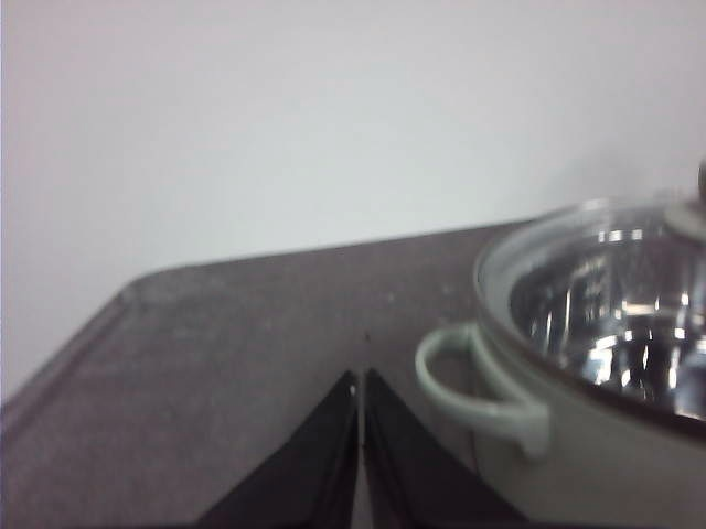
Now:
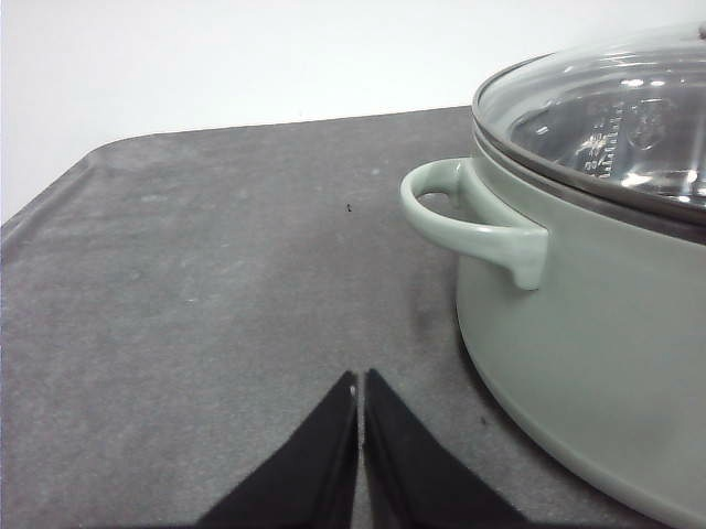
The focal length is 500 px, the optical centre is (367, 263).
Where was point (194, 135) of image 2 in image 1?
[221, 263]
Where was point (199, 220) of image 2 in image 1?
[226, 355]
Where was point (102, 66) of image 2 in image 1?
[140, 207]
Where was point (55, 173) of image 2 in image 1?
[91, 303]
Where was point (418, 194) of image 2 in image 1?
[431, 363]
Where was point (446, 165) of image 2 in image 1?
[455, 333]
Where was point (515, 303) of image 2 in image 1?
[527, 469]
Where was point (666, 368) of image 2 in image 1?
out of view
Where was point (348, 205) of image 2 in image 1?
[366, 334]
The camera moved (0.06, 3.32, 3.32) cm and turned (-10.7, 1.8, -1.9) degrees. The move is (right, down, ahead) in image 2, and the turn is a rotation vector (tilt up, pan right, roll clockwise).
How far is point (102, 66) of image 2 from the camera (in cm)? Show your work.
Match in image 1: (140, 207)
Lens distortion: small
With the camera's turn undone = (140, 207) rotated by (10.7, -1.8, 1.9) degrees = (114, 99)
Shift in y = 99 - 66 = 33 px
Pixels from centre = 99 - 263 = -164 px
Depth = (focal length * move down - pixels from centre * move ahead) / shift = (500 * 3.32 - (-164) * 3.32) / 33 = (1660 - (-544.48)) / 33 = 2204.48 / 33 = 66.8 cm
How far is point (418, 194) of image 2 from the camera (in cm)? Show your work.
Match in image 1: (431, 363)
Lens distortion: small
With the camera's turn undone = (431, 363) rotated by (10.7, -1.8, 1.9) degrees = (412, 270)
Shift in y = 270 - 194 = 76 px
Pixels from centre = 270 - 263 = 7 px
Depth = (focal length * move down - pixels from centre * move ahead) / shift = (500 * 3.32 - 7 * 3.32) / 76 = (1660 - 23.24) / 76 = 1636.76 / 76 = 21.5 cm
